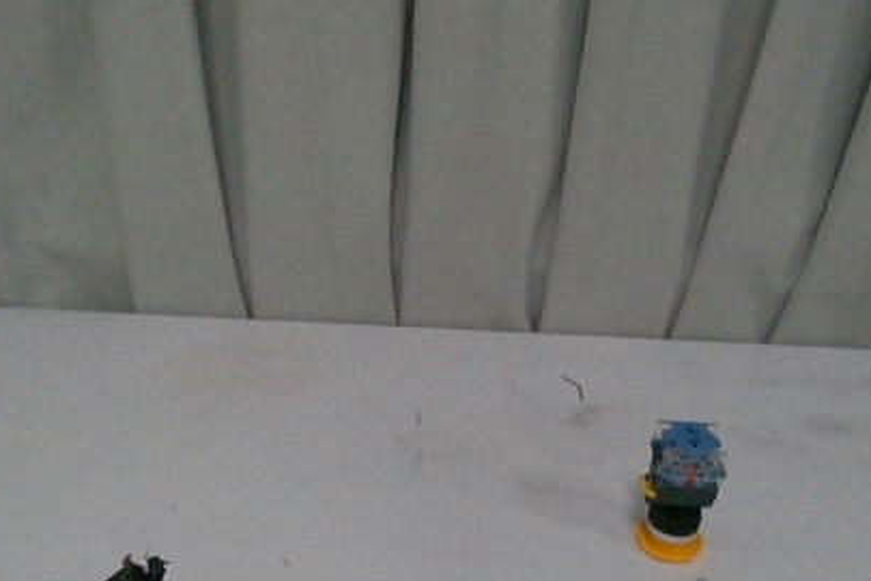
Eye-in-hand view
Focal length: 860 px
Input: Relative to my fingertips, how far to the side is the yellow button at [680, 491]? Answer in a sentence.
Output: The off-center distance of the yellow button at [680, 491] from the gripper centerline is 129 millimeters right.
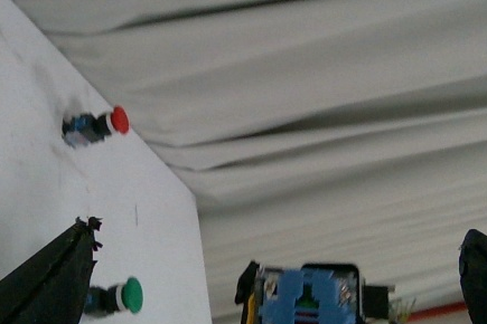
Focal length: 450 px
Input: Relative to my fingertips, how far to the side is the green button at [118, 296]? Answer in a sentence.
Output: The off-center distance of the green button at [118, 296] from the gripper centerline is 128 millimeters left.
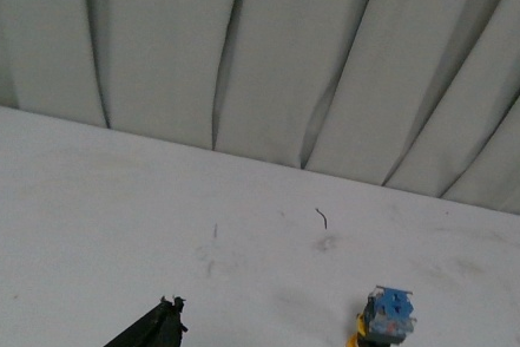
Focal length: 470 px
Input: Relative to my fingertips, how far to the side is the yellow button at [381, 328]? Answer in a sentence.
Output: The off-center distance of the yellow button at [381, 328] from the gripper centerline is 35 millimeters right.
